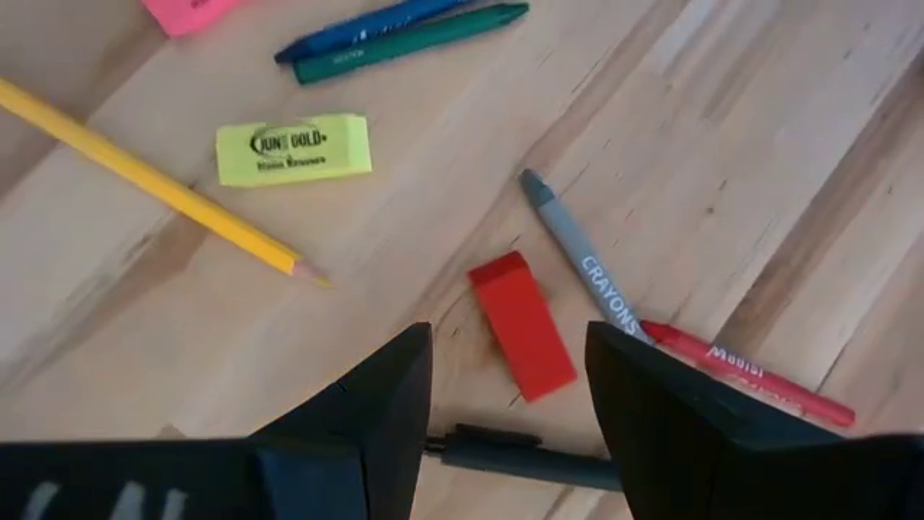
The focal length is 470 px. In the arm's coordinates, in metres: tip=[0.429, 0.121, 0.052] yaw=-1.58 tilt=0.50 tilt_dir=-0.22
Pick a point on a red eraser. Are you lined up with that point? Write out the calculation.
Red eraser: pixel (511, 301)
Going straight down, the gripper lands at: (483, 333)
Gap right in the image ≈ 0.009 m
Gap up in the image ≈ 0.011 m
Image right, in the arm's axes = (cos(yaw), sin(yaw)) = (cos(-1.58), sin(-1.58)) = (-0.009, -1.000)
Image up, in the arm's axes = (-sin(yaw), cos(yaw)) = (1.000, -0.009)
Move = gap right × image right + gap up × image up = 0.009 × (-0.009, -1.000) + 0.011 × (1.000, -0.009) = (0.011, -0.009) m
New position = tip + move = (0.429, 0.121) + (0.011, -0.009) = (0.440, 0.112) m
Distance to move = √(0.011² + (-0.009)²) = 0.014 m
Lined up (within 0.02 m)? 0.014 < 0.02, so yes
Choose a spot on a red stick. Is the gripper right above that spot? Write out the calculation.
Red stick: pixel (711, 356)
Going straight down, the gripper lands at: (483, 333)
Gap right in the image ≈ 0.086 m
Gap up in the image ≈ -0.008 m
Image right, in the arm's axes = (cos(yaw), sin(yaw)) = (cos(-1.58), sin(-1.58)) = (-0.009, -1.000)
Image up, in the arm's axes = (-sin(yaw), cos(yaw)) = (1.000, -0.009)
Move = gap right × image right + gap up × image up = 0.086 × (-0.009, -1.000) + (-0.008) × (1.000, -0.009) = (-0.009, -0.086) m
New position = tip + move = (0.429, 0.121) + (-0.009, -0.086) = (0.420, 0.035) m
Distance to move = √((-0.009)² + (-0.086)²) = 0.086 m
Lined up (within 0.02 m)? 0.086 ≥ 0.02, so no
